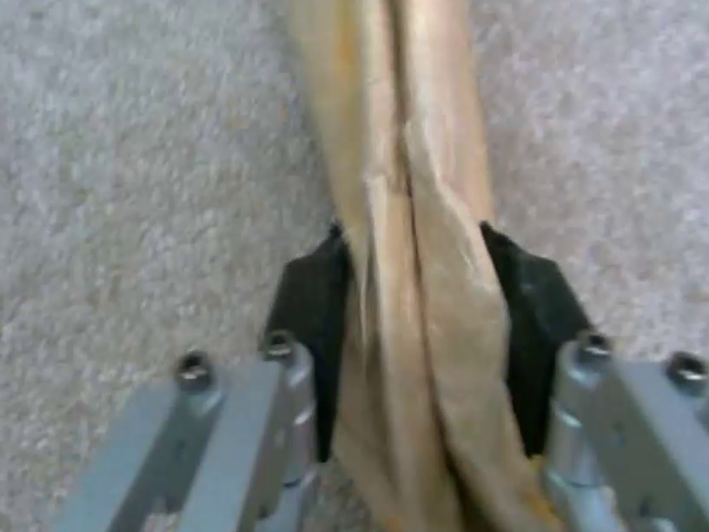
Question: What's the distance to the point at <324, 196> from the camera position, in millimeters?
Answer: approximately 145 millimeters

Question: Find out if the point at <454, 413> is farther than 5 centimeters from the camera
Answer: yep

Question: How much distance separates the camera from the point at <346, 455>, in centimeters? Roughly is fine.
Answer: approximately 12 centimeters

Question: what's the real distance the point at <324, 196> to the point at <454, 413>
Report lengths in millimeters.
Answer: approximately 70 millimeters

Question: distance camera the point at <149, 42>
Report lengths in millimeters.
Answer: approximately 150 millimeters

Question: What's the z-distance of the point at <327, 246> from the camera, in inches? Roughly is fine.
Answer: approximately 5 inches

